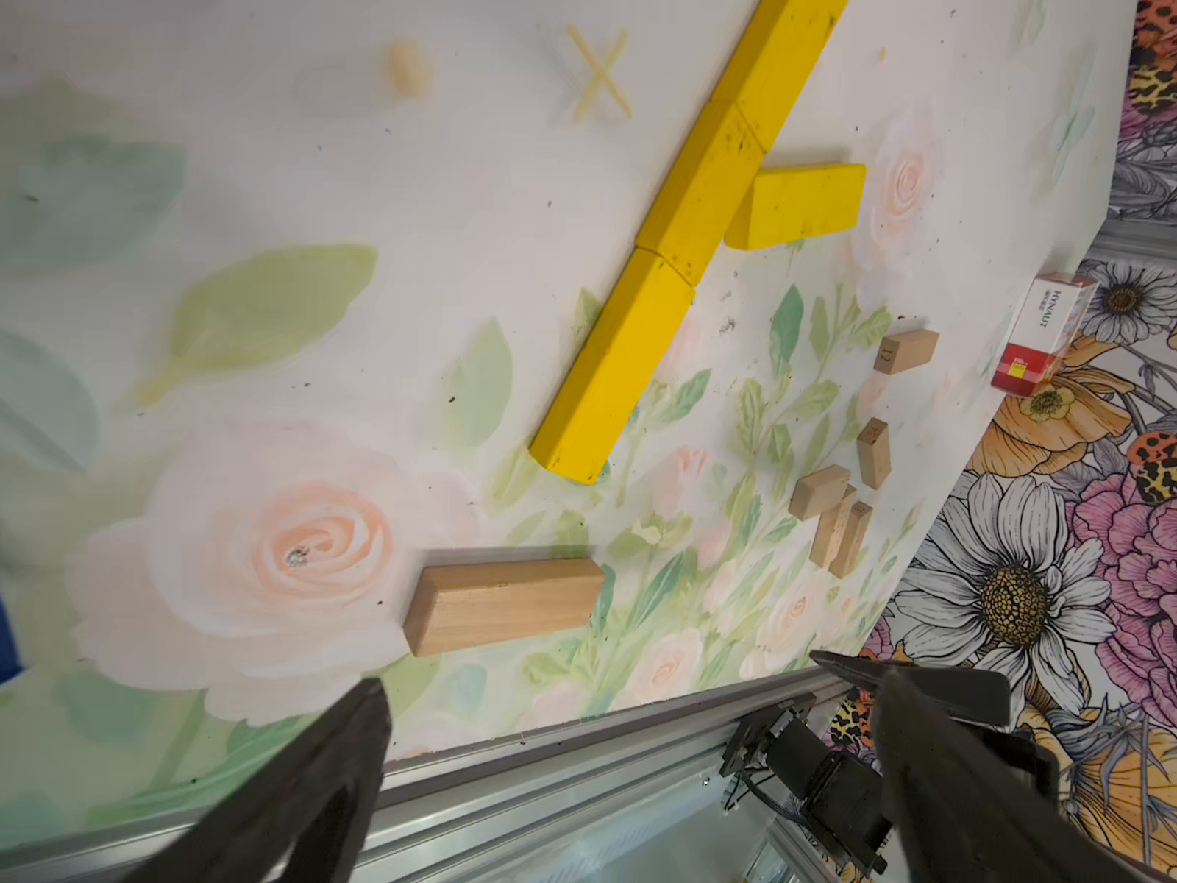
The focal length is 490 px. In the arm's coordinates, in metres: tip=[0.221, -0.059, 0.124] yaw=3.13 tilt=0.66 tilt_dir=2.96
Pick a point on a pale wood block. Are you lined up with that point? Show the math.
Pale wood block: pixel (478, 605)
Where the gripper would land if it went straight down: (434, 428)
Offset right in the picture ~ -0.003 m
Offset up in the picture ~ -0.072 m
Picture right, in the arm's axes = (cos(yaw), sin(yaw)) = (cos(3.13), sin(3.13)) = (-1.000, 0.012)
Picture up, in the arm's axes = (-sin(yaw), cos(yaw)) = (-0.012, -1.000)
Move = offset right * picture right + offset up * picture up = -0.003 * (-1.000, 0.012) + (-0.072) * (-0.012, -1.000) = (0.004, 0.072) m
Target = tip + move = (0.221, -0.059) + (0.004, 0.072) = (0.225, 0.013) m
Length of the move = sqrt(0.004**2 + 0.072**2) = 0.072 m
Lined up (within 0.02 m)? 0.072 >= 0.02, so no
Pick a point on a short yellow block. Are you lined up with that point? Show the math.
Short yellow block: pixel (719, 160)
Where the gripper would land if it went straight down: (434, 428)
Offset right in the picture ~ 0.121 m
Offset up in the picture ~ 0.070 m
Picture right, in the arm's axes = (cos(yaw), sin(yaw)) = (cos(3.13), sin(3.13)) = (-1.000, 0.012)
Picture up, in the arm's axes = (-sin(yaw), cos(yaw)) = (-0.012, -1.000)
Move = offset right * picture right + offset up * picture up = 0.121 * (-1.000, 0.012) + 0.070 * (-0.012, -1.000) = (-0.122, -0.069) m
Target = tip + move = (0.221, -0.059) + (-0.122, -0.069) = (0.099, -0.128) m
Length of the move = sqrt((-0.122)**2 + (-0.069)**2) = 0.140 m
Lined up (within 0.02 m)? 0.140 >= 0.02, so no
